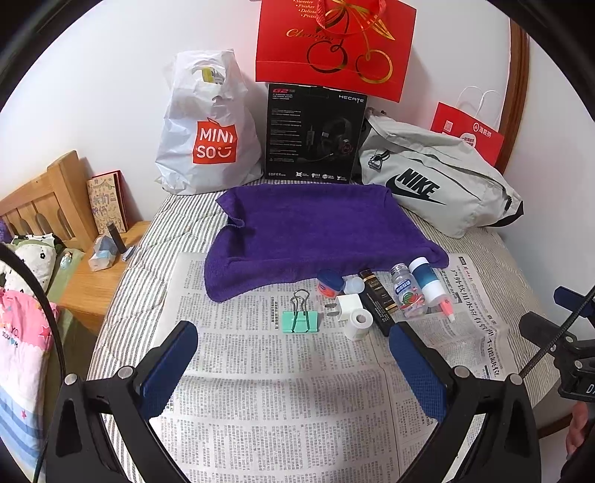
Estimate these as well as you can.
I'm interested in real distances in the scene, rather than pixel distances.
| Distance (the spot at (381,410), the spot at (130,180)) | 85.0 cm |
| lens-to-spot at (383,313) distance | 27.9 cm |
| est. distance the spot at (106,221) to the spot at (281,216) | 66.6 cm |
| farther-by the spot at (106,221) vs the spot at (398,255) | 26.0 cm |
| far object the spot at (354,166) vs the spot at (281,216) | the spot at (354,166) |
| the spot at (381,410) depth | 19.3 cm |
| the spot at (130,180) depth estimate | 57.5 cm |
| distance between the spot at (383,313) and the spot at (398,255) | 10.7 cm |
